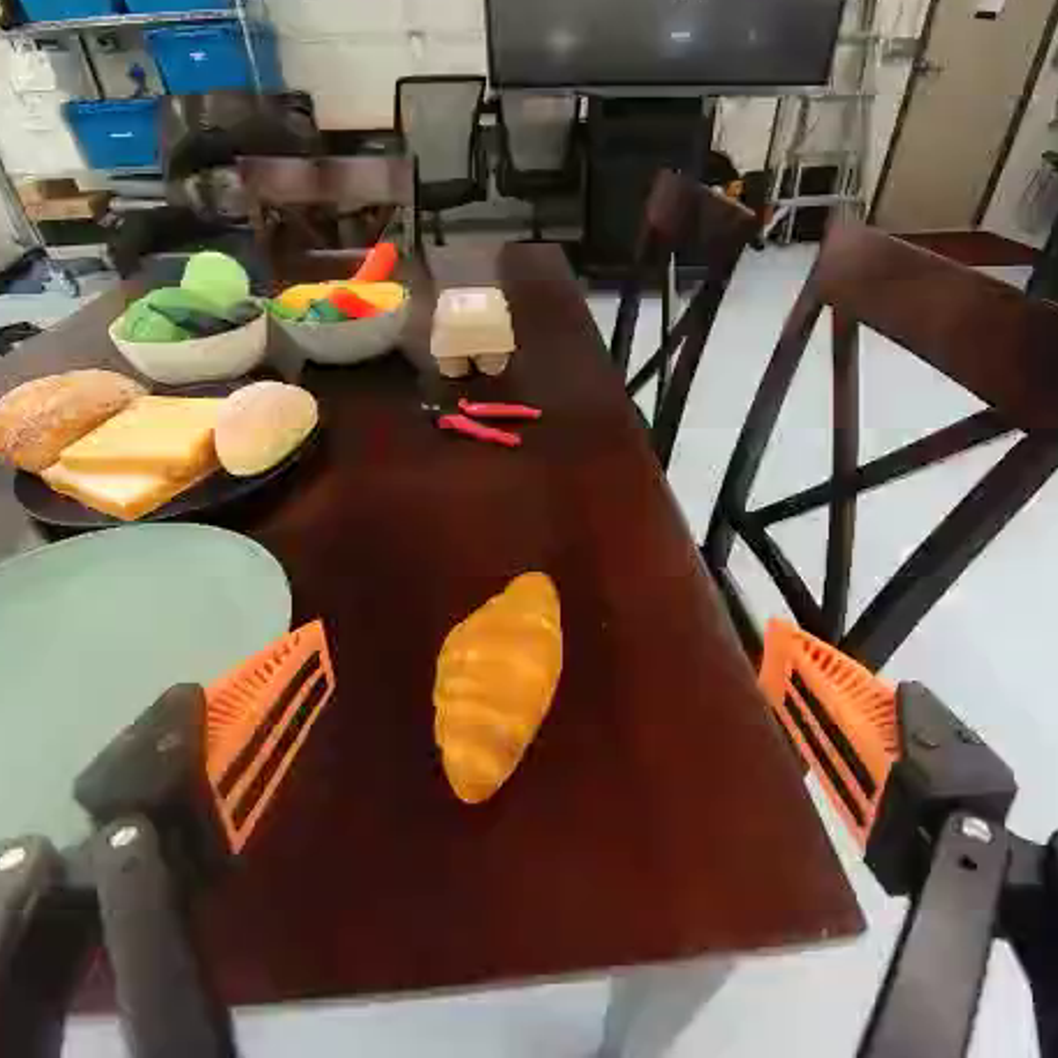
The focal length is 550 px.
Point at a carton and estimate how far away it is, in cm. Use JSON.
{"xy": [473, 325], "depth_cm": 59.8}
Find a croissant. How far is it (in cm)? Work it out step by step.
Pixel: (496, 691)
Edge pixels: (496, 593), (496, 790)
Size in pixels = 790 − 593 = 197 px
True size ≈ 10.6 cm
Depth = focal length × true size / size in pixels = 550 × 10.6 / 197 = 29.6 cm
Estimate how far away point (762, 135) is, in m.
3.635
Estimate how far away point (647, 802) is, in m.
0.267
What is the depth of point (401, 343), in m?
0.709
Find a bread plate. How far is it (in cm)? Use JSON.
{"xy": [218, 491], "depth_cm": 44.6}
